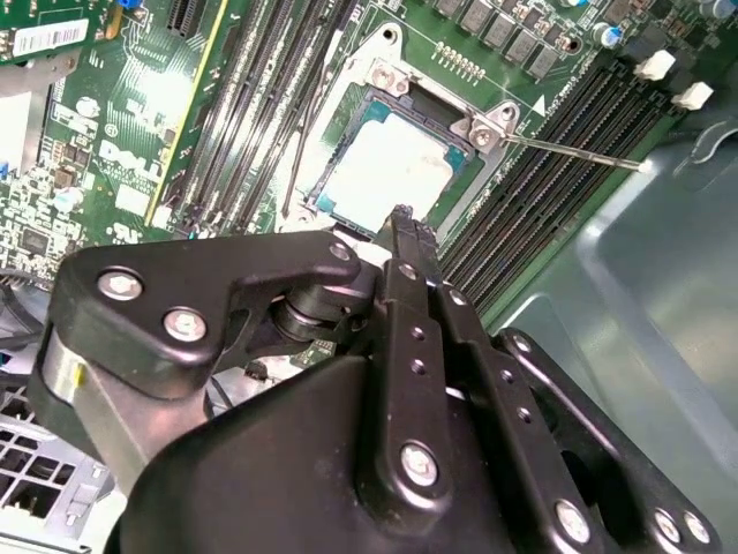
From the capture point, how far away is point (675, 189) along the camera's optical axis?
0.177m

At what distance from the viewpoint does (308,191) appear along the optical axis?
7.89 inches

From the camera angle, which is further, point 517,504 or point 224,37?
point 224,37

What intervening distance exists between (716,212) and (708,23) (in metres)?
0.071

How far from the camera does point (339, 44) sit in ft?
0.557

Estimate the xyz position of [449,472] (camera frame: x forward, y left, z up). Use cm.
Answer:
(6.3, -1.1, -2.7)

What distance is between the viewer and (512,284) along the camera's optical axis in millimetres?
228

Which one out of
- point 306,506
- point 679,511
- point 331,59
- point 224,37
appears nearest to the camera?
point 306,506

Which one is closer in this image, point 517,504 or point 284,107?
point 517,504

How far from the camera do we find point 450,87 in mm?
179

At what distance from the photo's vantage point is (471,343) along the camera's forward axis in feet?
0.330

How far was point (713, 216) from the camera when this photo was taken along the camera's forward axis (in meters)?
0.157

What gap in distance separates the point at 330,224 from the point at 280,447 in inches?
6.05

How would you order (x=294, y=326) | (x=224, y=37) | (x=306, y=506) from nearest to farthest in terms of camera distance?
(x=306, y=506)
(x=294, y=326)
(x=224, y=37)

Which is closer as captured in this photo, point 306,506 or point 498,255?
point 306,506

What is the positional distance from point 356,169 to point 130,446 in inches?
5.80

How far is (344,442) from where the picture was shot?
0.068 meters

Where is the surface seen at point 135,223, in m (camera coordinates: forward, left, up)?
(0.213, 0.108, 0.024)

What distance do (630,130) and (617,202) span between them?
32 mm

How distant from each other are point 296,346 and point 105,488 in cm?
19.2

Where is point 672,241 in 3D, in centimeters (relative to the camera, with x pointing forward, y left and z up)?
(16.8, -11.3, 1.2)

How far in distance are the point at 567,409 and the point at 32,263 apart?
0.248 metres

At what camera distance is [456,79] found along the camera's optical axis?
6.97 inches
